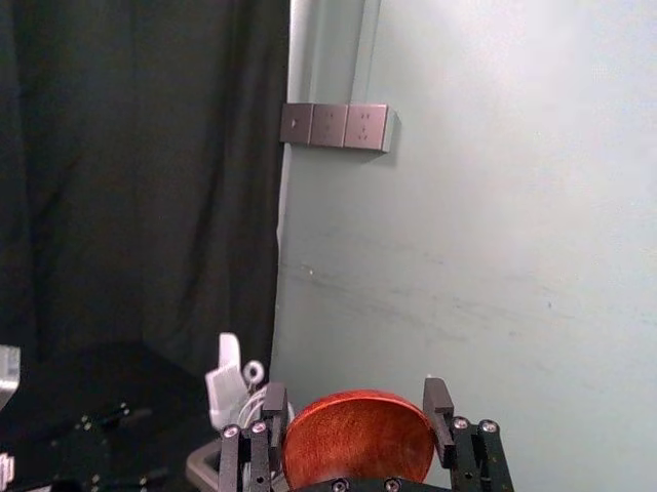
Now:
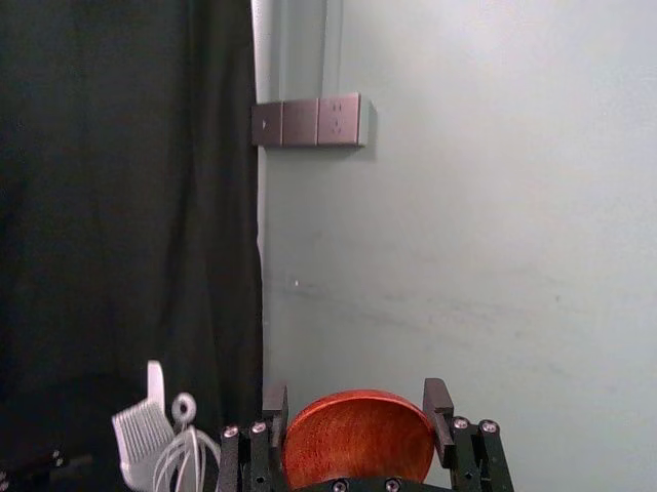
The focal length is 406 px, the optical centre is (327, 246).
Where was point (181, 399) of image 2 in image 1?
[251, 364]
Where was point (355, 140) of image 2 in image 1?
[379, 147]
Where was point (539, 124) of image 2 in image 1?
[548, 149]
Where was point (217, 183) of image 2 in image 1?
[244, 175]
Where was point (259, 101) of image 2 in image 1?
[289, 101]
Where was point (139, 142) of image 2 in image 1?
[178, 132]
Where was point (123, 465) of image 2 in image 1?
[213, 412]
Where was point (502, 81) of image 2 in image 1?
[519, 107]
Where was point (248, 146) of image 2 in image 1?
[276, 142]
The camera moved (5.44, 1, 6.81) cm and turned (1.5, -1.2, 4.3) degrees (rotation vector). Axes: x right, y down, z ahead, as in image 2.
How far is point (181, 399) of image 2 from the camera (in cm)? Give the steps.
Match in image 1: (251, 364)
Lens distortion: small
Without the rotation = (251, 364) rotated by (-1.5, 1.2, -4.3) degrees = (269, 380)
Disparity in x = 269 − 181 = 88 px
Pixels from centre = 269 − 327 = -58 px
Depth = (focal length × move right − pixels from centre × move ahead) / disparity = (406 × 5.44 − (-58) × 6.81) / 88 = (2208.64 − (-394.98)) / 88 = 2603.62 / 88 = 29.6 cm
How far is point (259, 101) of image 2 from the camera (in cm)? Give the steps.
Match in image 1: (289, 101)
Lens distortion: small
Without the rotation = (289, 101) rotated by (-1.5, 1.2, -4.3) degrees = (288, 116)
Disparity in x = 288 − 259 = 29 px
Pixels from centre = 288 − 327 = -39 px
Depth = (focal length × move right − pixels from centre × move ahead) / disparity = (406 × 5.44 − (-39) × 6.81) / 29 = (2208.64 − (-265.59)) / 29 = 2474.23 / 29 = 85.3 cm
